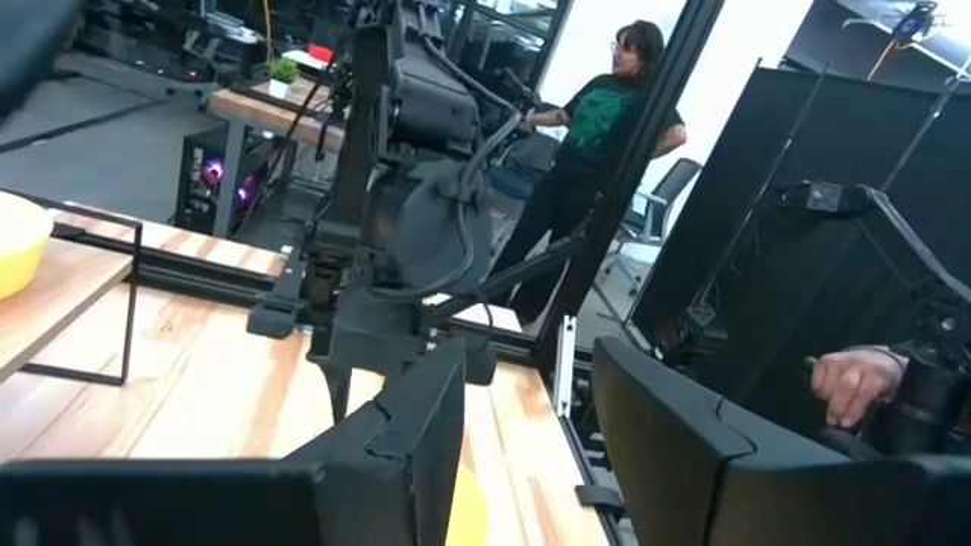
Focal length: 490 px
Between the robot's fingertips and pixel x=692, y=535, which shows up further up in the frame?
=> The robot's fingertips are further up in the frame.
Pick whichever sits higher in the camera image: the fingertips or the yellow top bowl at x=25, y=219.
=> The yellow top bowl at x=25, y=219 is higher in the camera image.
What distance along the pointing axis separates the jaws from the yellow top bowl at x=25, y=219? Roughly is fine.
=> The yellow top bowl at x=25, y=219 is 25 cm ahead.
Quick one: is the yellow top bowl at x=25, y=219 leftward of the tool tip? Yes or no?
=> yes
